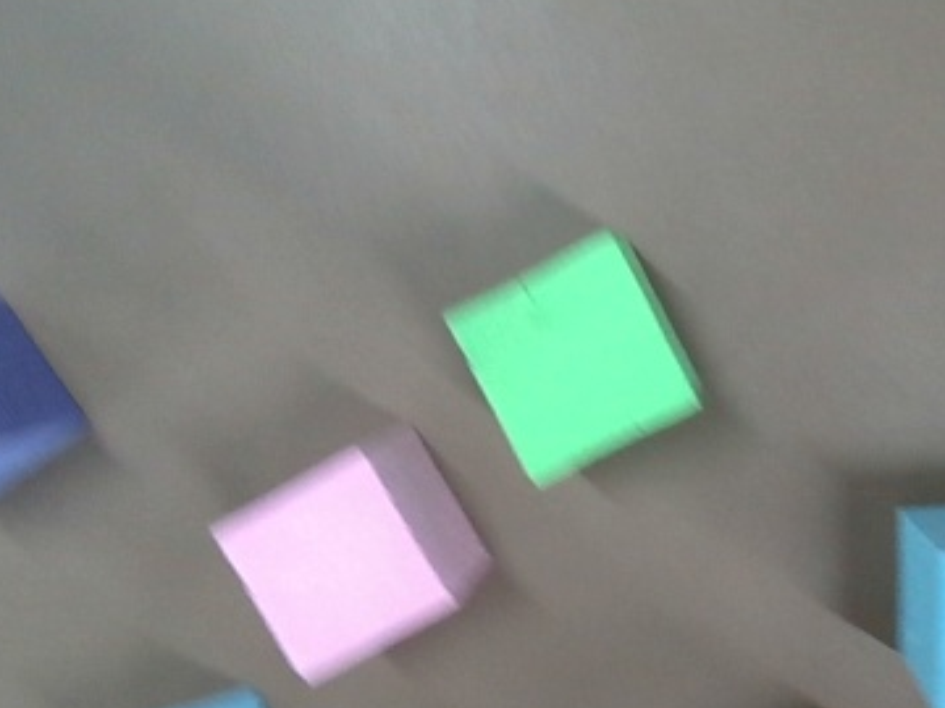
If the pink cube @ (358, 551) and the green cube @ (578, 363) got mixed up and traded places, where would the pink cube @ (358, 551) sit relative to the green cube @ (578, 363) afterward, left or right? Format: JSON

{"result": "right"}

Which way does the pink cube @ (358, 551) slide in the picture if it's pulled toward the green cube @ (578, 363), right or left? Format: JSON

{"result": "right"}

In a coordinate system for this image where y increases upward, would the pink cube @ (358, 551) get a lower y value than the green cube @ (578, 363)? Format: JSON

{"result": "yes"}

